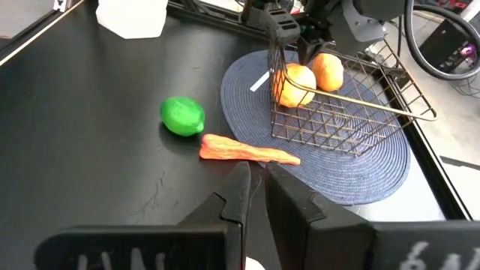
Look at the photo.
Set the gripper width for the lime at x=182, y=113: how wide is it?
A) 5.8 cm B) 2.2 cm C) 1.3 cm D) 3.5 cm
A)

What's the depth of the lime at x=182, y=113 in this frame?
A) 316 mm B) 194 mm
A)

